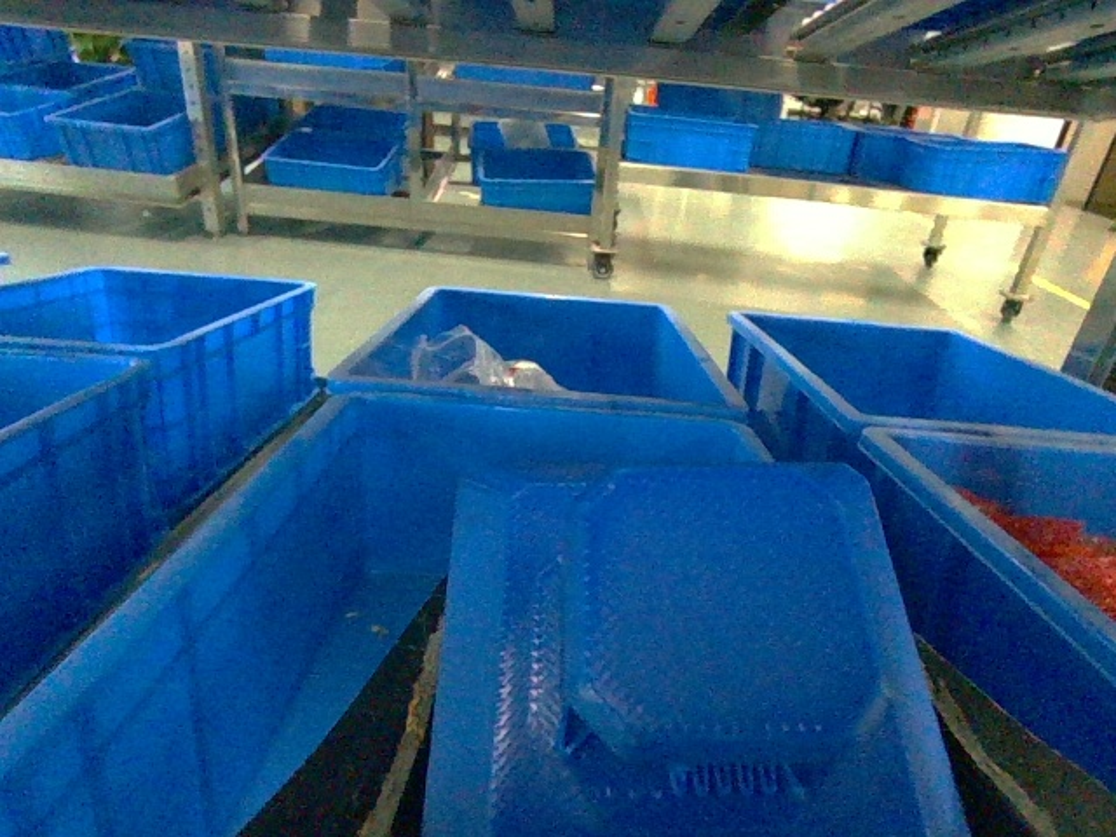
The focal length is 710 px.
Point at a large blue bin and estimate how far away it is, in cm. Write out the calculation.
Location: (680, 661)
Opposite edges: (443, 650), (914, 650)
Size in the image = 914 − 443 = 471 px
Actual size ≈ 4.4 cm
Depth = focal length × actual size ÷ size in the image = 710 × 4.4 ÷ 471 = 6.6 cm
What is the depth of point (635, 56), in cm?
79.7
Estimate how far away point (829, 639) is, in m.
0.065
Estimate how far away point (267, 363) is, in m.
0.849
